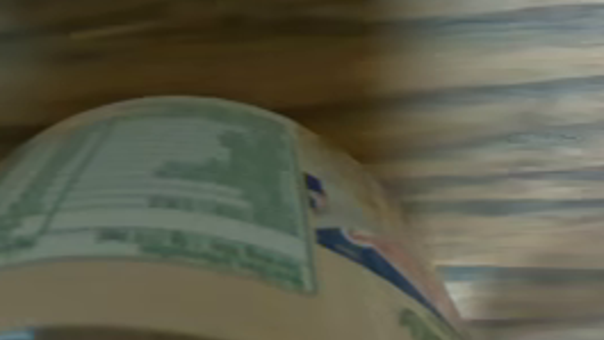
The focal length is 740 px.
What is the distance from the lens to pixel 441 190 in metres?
0.10

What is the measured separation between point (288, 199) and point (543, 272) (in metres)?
0.05

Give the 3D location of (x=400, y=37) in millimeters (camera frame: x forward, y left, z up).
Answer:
(96, -12, 17)

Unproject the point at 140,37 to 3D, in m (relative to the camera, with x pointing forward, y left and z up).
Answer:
(0.093, 0.021, 0.017)

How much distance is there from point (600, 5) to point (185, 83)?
0.174 feet

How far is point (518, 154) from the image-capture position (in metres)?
0.10

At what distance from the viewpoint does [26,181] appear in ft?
0.26

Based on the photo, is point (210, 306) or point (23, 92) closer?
point (210, 306)

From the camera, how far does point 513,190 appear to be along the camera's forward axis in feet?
0.34

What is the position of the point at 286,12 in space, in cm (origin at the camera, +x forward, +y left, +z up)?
(9.4, 0.2, 2.0)

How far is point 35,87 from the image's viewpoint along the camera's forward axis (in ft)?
0.31

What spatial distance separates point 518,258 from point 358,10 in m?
0.04

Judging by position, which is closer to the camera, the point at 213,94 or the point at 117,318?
the point at 117,318

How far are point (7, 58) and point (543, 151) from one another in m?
0.07

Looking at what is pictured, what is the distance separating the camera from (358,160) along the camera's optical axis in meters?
0.10

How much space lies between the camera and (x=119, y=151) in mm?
81

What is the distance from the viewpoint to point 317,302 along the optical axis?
6.4cm

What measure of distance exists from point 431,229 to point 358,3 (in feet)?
0.11

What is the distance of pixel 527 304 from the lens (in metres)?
0.11

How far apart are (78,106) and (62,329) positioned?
1.88 inches
